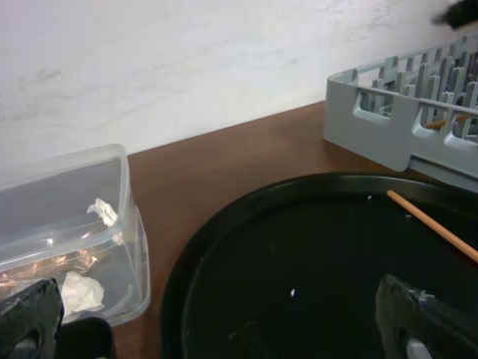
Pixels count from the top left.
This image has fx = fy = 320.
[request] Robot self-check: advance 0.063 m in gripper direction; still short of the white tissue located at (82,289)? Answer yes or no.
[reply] yes
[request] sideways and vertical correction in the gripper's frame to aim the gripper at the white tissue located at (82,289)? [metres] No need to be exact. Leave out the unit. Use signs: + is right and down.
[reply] (-0.12, 0.14)
